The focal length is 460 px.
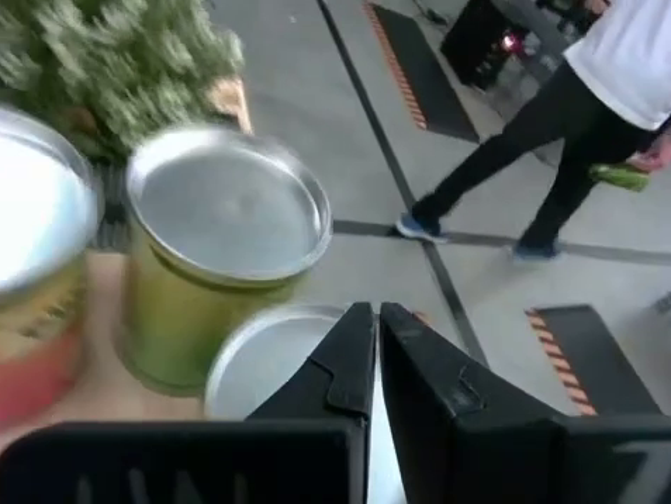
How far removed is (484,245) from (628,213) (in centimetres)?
149.6

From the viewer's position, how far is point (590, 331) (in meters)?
2.003

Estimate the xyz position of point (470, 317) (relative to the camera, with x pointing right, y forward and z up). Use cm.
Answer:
(51.9, 174.7, -25.1)

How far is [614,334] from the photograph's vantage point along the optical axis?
2060mm

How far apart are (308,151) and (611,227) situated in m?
1.933

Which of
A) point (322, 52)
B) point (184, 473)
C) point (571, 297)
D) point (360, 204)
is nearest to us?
point (184, 473)

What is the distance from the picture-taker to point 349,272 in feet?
5.356

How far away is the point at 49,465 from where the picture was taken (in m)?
0.035

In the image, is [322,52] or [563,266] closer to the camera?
[563,266]

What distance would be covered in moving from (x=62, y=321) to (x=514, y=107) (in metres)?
3.467

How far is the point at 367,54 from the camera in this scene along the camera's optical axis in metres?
2.766

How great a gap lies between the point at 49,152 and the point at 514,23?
336.8 cm

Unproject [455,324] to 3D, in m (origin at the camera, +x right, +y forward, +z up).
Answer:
(0.445, 1.693, -0.269)

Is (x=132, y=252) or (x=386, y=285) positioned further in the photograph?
(x=386, y=285)

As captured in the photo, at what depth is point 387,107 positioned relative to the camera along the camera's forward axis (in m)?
2.464

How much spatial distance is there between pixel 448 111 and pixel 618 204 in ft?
4.237

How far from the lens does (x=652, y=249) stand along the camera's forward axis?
272.8cm

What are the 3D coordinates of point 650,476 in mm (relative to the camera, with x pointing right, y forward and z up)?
(25, 36, -18)

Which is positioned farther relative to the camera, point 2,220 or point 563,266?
point 563,266

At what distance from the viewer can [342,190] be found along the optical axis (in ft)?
6.189

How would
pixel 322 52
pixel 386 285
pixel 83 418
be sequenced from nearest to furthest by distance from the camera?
1. pixel 83 418
2. pixel 386 285
3. pixel 322 52

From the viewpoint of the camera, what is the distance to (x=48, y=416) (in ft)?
0.594

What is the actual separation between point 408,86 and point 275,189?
276.9 cm
